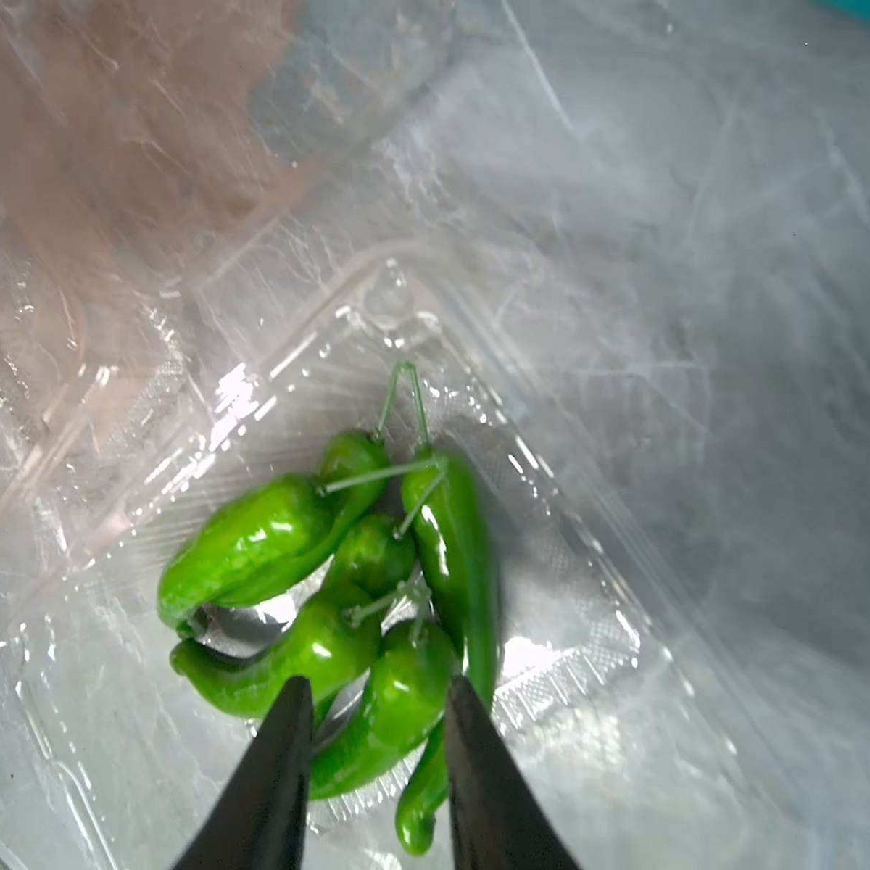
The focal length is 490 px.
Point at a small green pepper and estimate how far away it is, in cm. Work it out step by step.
Location: (398, 714)
Edges: (360, 704), (422, 740)
Size in the image = √((422 - 360)² + (740 - 704)²) = 72 px
Real size ≈ 1.9 cm
Depth = focal length · real size / size in the image = 490 · 1.9 / 72 = 12.9 cm
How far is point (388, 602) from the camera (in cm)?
14.0
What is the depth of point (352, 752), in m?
0.146
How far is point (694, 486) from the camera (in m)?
0.130
